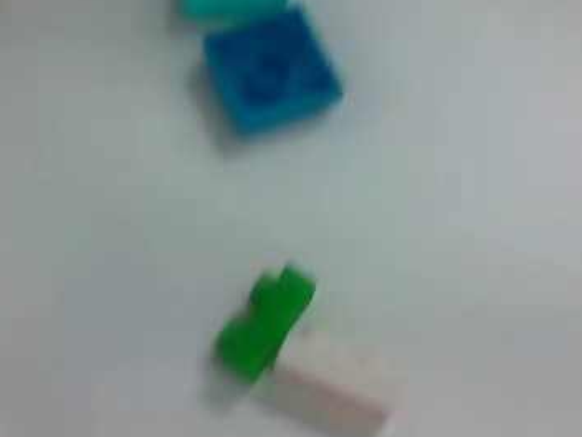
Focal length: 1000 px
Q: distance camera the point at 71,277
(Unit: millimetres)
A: approx. 271 millimetres
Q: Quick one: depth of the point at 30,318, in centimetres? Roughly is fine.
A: approx. 27 centimetres
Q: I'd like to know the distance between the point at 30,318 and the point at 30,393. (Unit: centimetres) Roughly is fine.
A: approx. 2 centimetres
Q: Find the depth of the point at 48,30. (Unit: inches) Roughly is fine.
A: approx. 12 inches
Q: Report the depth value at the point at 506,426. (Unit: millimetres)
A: approx. 268 millimetres
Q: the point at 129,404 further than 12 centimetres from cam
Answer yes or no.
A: yes
